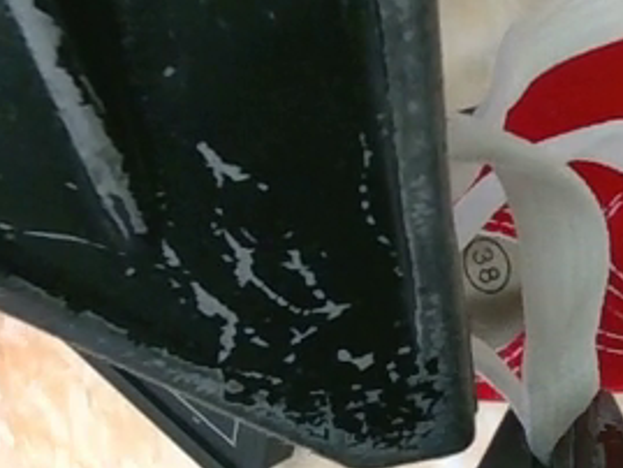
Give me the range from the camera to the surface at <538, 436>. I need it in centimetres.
12.0 cm
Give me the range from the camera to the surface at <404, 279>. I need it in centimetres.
8.3 cm
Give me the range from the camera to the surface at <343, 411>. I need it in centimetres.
9.1 cm
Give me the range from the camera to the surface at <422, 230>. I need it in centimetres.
8.1 cm
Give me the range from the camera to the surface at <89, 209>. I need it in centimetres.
8.0 cm
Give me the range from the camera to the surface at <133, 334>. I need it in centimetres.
8.6 cm
